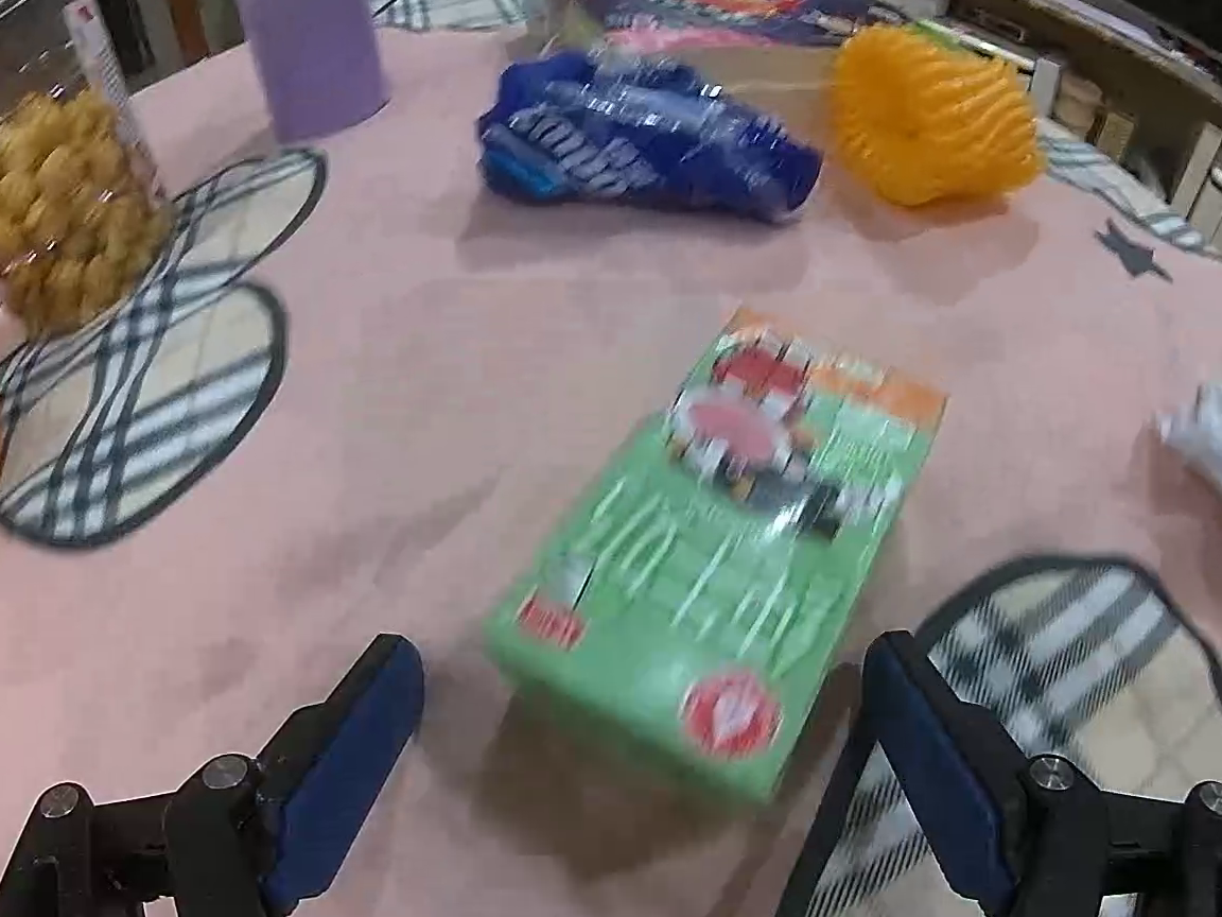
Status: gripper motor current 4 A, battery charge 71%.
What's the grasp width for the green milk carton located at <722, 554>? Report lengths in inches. 1.8 inches
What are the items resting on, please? A table with a pink patterned tablecloth
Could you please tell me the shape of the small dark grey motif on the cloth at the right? A star
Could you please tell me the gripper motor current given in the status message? 4 A
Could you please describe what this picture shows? A gripper with two dark jaws is near a green box on a cloth-covered table, with a blue package, a yellow-orange textured item and a purple object further back.
